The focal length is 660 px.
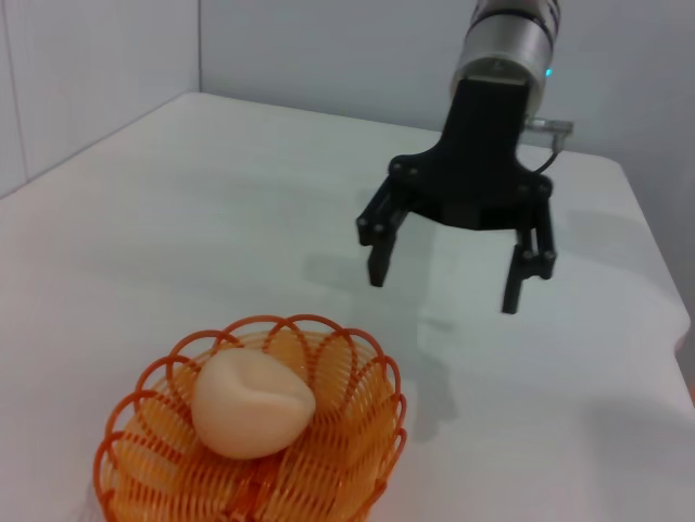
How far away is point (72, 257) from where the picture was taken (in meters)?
0.51

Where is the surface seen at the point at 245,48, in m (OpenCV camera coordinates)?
(-0.126, -0.289, 0.892)

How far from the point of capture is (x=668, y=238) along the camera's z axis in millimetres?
922

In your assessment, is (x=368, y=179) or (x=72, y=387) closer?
(x=72, y=387)

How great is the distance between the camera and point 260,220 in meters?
0.60

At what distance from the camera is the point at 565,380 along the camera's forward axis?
1.470ft

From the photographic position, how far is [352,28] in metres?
0.85

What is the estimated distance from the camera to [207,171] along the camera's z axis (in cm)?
68.7

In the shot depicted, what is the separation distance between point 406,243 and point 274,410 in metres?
0.30

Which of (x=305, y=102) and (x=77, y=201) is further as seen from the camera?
(x=305, y=102)

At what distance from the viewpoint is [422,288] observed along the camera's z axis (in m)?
0.53

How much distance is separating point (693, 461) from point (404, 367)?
0.586 feet

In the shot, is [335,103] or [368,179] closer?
[368,179]

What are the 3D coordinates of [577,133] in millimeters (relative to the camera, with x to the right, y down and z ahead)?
(311, -172, 876)

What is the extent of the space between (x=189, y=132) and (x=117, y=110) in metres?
0.08

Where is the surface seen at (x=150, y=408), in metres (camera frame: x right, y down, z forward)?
(-0.095, 0.072, 0.332)

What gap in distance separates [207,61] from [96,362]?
0.60 metres

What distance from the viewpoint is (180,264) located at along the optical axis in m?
0.52

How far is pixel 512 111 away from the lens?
385 millimetres

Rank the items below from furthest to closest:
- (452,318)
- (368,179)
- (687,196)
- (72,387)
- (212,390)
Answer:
(687,196)
(368,179)
(452,318)
(72,387)
(212,390)

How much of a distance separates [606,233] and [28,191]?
55.0 centimetres

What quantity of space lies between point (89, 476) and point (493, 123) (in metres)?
0.29

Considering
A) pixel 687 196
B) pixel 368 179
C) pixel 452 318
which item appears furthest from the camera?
pixel 687 196
